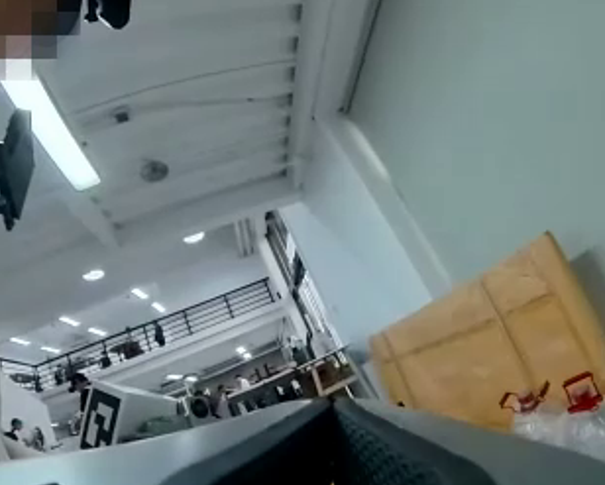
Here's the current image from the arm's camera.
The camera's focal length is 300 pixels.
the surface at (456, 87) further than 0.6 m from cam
yes
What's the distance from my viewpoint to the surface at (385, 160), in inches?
80 in
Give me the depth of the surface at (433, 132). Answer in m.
1.52 m
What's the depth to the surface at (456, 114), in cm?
132 cm
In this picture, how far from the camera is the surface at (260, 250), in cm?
592 cm
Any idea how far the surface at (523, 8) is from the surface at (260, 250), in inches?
217 in
